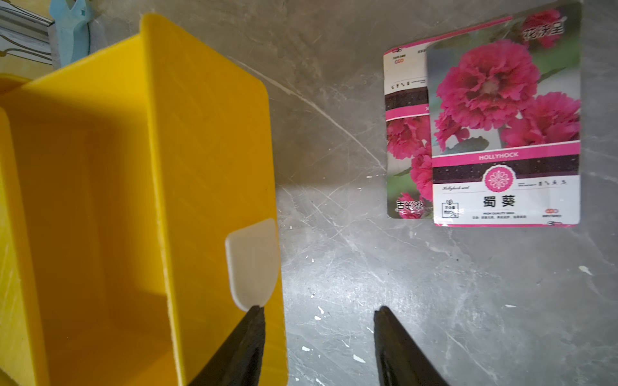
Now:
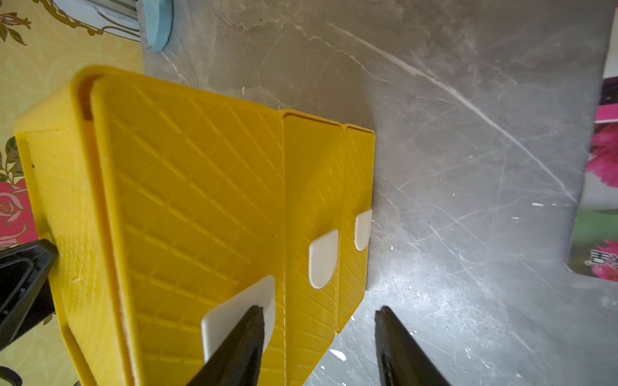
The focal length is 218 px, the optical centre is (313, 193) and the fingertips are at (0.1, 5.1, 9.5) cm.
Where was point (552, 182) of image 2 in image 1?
[373, 161]
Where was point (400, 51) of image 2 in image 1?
[279, 77]
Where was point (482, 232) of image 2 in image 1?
[344, 202]
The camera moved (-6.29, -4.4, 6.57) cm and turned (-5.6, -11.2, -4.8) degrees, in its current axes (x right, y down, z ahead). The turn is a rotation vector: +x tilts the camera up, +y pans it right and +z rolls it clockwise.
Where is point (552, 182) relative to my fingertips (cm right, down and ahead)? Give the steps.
Match in image 1: (373, 161)
Lens distortion: small
Corrected for the turn = (373, 161) rotated by (5.6, 11.2, 4.8) degrees = (428, 143)
Shift in x = 428 − 552 = -124 px
Pixels from centre = 428 − 313 = 115 px
Depth = (focal length × move right − pixels from centre × move ahead) ÷ shift = (218 × (-6.29) − 115 × 6.57) ÷ (-124) = (-1371.22 − 755.55) ÷ (-124) = -2126.77 ÷ (-124) = 17.2 cm
Right of the camera = (x − centre x) × depth ÷ focal length = (552 − 313) × 17.2 ÷ 218 = 18.9 cm
Down from the camera = (y − centre y) × depth ÷ focal length = (182 − 193) × 17.2 ÷ 218 = -0.9 cm
Offset = (right, down, depth) − fingertips = (18.9, -0.9, 17.2) − (0.1, 5.1, 9.5) = (18.8, -6.0, 7.7) cm
Would closing now pinch that exact spot? no
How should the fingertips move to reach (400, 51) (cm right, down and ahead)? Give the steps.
Match in image 1: (279, 77)
Lens distortion: small
Corrected for the turn = (279, 77) rotated by (5.6, 11.2, 4.8) degrees = (332, 48)
Shift in x = 332 − 400 = -68 px
Pixels from centre = 332 − 313 = 19 px
Depth = (focal length × move right − pixels from centre × move ahead) ÷ shift = (218 × (-6.29) − 19 × 6.57) ÷ (-68) = (-1371.22 − 124.83) ÷ (-68) = -1496.05 ÷ (-68) = 22.0 cm
Right of the camera ≈ 8.8 cm
Down from the camera ≈ -13.5 cm
Offset = (right, down, depth) − fingertips = (8.8, -13.5, 22.0) − (0.1, 5.1, 9.5) = (8.7, -18.6, 12.5) cm
Would closing now pinch that exact spot? no
